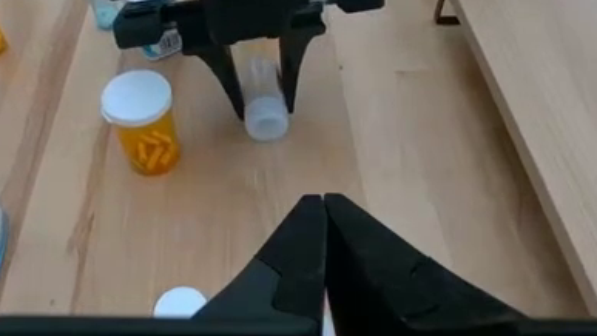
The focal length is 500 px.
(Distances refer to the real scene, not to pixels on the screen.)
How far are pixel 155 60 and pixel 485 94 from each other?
0.927 feet

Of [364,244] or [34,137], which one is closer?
[364,244]

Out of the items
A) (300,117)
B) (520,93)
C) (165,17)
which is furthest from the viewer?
(300,117)

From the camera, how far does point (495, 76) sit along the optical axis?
367 millimetres

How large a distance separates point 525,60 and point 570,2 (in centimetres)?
9.3

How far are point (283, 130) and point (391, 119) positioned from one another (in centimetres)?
8.8

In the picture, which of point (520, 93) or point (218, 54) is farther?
point (520, 93)

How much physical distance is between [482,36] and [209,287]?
0.28 metres

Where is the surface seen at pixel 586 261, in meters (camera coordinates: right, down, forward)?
(0.159, 0.051, 0.288)

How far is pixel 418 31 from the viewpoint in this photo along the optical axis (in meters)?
0.46

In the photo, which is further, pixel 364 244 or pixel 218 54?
pixel 218 54

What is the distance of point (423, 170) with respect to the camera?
0.37m

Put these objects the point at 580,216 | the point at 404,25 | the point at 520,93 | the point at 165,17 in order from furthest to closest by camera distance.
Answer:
1. the point at 404,25
2. the point at 520,93
3. the point at 165,17
4. the point at 580,216

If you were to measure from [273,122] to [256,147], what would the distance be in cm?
2.3

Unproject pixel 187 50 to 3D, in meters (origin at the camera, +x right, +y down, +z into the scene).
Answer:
(-0.076, -0.080, 0.330)

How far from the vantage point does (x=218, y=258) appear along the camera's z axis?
0.33 meters

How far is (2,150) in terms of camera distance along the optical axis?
14.34 inches

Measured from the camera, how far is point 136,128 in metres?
0.31

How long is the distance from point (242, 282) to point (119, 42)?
0.967 feet

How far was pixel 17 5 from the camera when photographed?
463mm

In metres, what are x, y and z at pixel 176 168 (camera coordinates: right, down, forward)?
(-0.090, 0.000, 0.363)

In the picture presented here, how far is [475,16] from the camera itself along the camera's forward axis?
0.41 meters

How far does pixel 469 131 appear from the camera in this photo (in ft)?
1.29
